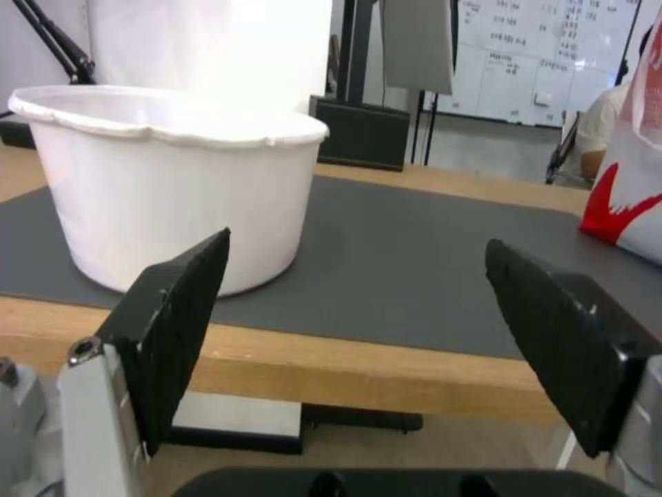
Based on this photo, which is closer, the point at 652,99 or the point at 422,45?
the point at 652,99

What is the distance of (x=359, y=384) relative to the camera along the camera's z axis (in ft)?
0.75

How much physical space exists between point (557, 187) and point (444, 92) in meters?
1.08

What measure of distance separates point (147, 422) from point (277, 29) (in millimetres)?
787

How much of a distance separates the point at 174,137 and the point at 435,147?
9.967 ft

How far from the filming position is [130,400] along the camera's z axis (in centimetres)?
8.1

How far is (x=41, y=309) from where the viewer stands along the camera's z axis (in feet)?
0.76

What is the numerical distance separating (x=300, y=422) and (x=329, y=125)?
80.3 centimetres

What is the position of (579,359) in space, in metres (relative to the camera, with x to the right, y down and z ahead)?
(0.062, 0.020, 0.083)

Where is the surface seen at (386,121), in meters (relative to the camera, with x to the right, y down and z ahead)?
(0.115, -0.197, 0.682)

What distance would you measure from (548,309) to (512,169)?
11.235ft

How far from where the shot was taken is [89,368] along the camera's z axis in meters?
0.07

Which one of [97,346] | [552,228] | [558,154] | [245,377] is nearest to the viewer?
[97,346]

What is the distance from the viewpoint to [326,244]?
0.37 m

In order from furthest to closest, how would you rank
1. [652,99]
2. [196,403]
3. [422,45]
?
[422,45], [196,403], [652,99]

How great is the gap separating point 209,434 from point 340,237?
990 millimetres

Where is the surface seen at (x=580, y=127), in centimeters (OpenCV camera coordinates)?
(151.4, -55.8, 200.6)

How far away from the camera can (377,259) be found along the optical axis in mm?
357

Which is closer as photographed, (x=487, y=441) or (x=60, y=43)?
(x=60, y=43)

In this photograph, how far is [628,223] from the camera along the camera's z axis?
1.530 ft

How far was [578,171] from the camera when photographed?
6.444 ft

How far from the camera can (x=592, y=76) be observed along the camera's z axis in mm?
2765

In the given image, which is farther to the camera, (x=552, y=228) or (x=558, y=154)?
(x=558, y=154)
